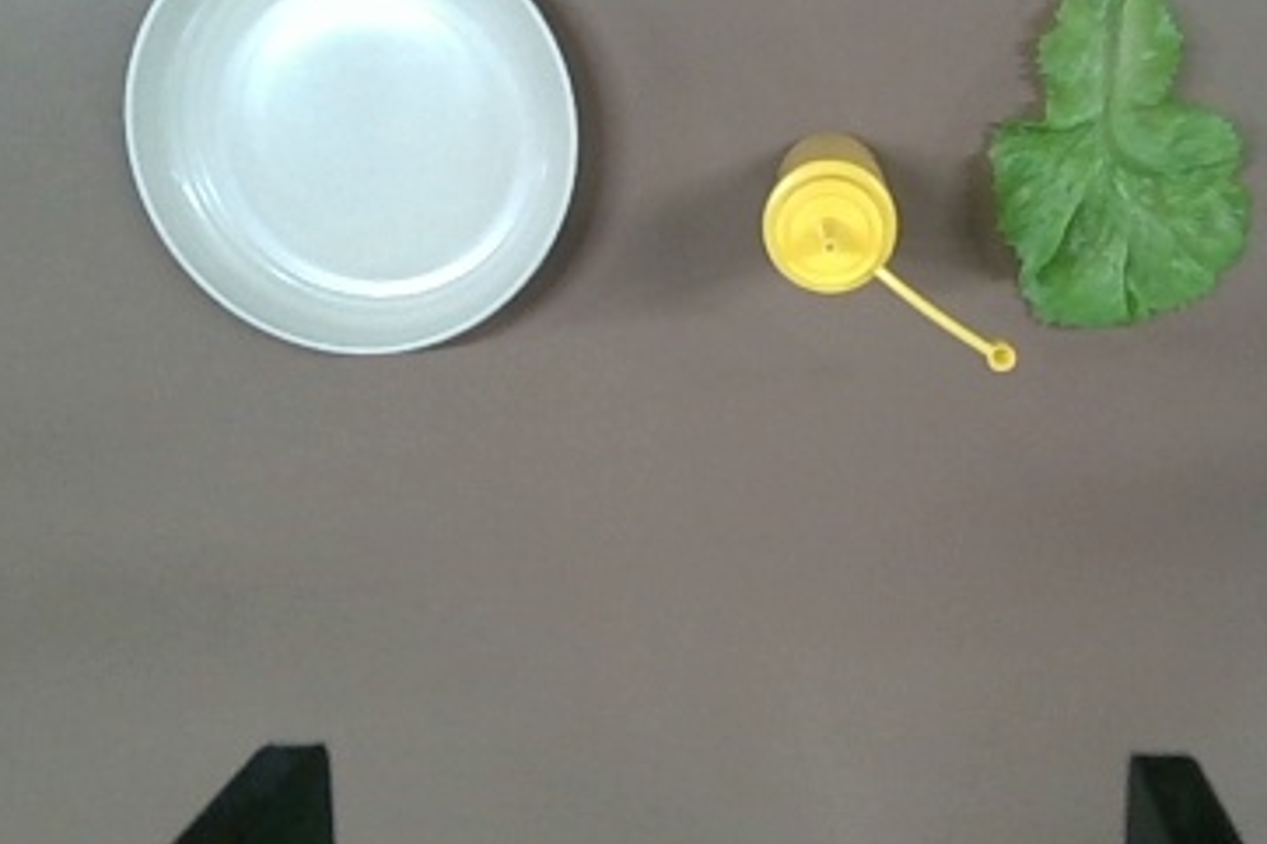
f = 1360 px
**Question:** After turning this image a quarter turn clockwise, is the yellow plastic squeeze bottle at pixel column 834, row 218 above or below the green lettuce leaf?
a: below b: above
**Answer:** b

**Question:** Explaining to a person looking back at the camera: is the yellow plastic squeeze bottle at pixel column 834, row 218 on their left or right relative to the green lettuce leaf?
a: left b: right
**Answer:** b

